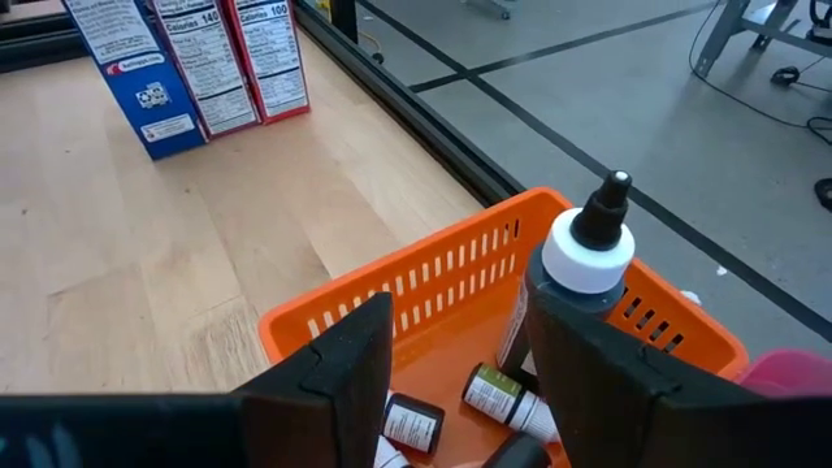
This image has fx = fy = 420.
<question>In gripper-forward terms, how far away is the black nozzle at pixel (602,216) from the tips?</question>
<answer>0.9 in</answer>
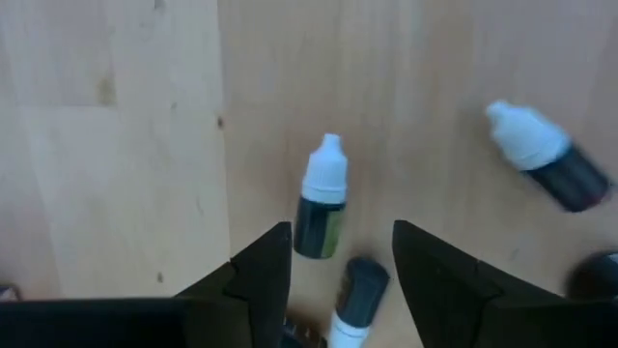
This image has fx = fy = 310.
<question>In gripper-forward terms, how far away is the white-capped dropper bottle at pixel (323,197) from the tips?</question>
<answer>0.4 in</answer>
